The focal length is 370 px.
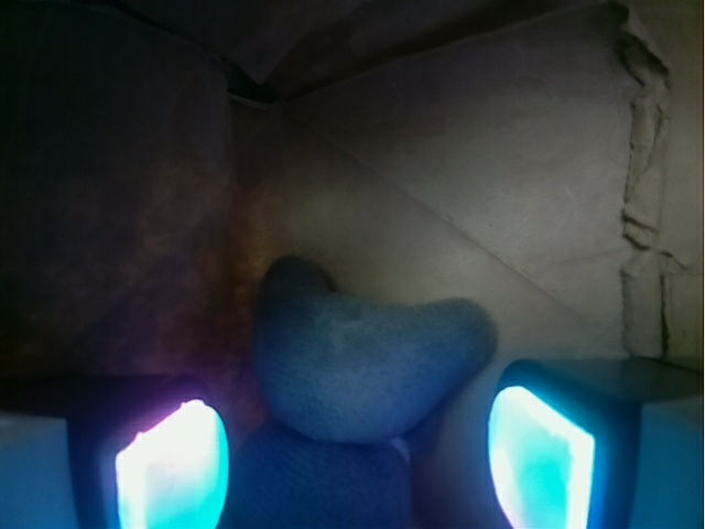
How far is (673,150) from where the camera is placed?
7.3 cm

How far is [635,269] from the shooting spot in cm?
7.7

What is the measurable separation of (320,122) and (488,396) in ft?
0.29

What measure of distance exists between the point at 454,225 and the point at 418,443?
59 millimetres

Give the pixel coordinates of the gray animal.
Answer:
[364, 368]

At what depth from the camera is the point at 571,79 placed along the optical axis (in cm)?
8.0

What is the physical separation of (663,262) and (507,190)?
3.8 cm

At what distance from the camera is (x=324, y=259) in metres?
0.11

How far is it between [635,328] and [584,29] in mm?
70

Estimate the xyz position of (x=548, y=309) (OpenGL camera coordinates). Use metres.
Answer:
(0.050, -0.009, -0.084)

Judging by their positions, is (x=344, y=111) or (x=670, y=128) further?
(x=344, y=111)

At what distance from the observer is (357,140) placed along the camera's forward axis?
10.2cm

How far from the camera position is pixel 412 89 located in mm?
95

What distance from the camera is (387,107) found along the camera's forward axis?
0.10 meters

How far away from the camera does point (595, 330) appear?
8.0cm

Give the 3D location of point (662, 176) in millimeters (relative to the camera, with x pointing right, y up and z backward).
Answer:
(73, 21, -74)
